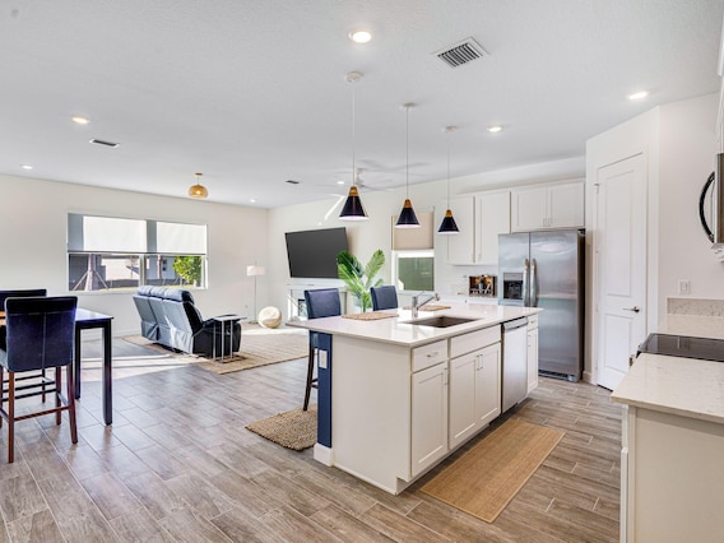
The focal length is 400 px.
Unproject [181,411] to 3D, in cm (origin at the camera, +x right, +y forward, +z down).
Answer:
(-169, 363, 130)

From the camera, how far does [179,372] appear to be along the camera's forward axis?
492cm

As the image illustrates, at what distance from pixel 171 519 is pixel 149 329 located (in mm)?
5112

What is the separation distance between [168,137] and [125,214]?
381cm

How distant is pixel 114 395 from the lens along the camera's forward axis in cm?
396

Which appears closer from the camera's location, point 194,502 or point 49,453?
point 194,502

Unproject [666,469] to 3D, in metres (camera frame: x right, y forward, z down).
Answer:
(0.97, 1.32, 0.63)

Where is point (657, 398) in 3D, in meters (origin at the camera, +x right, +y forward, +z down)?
(0.96, 1.35, 0.42)

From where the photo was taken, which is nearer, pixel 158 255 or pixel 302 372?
pixel 302 372

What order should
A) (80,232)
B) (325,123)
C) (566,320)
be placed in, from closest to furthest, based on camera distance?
1. (325,123)
2. (566,320)
3. (80,232)

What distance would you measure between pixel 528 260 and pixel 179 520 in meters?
4.48

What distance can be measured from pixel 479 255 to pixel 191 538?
16.7 feet

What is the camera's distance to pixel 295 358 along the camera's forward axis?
226 inches

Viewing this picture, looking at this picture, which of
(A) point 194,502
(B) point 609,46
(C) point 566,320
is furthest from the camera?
(C) point 566,320

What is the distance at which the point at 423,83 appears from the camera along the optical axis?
3.15 meters

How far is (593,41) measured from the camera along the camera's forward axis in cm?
261

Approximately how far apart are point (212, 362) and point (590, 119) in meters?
5.33

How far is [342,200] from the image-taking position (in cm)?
821

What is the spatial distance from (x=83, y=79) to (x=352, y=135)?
2.49m

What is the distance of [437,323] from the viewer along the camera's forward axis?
11.7 feet

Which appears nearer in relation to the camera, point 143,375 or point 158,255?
point 143,375

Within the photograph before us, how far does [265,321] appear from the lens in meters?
8.56

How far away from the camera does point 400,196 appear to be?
287 inches
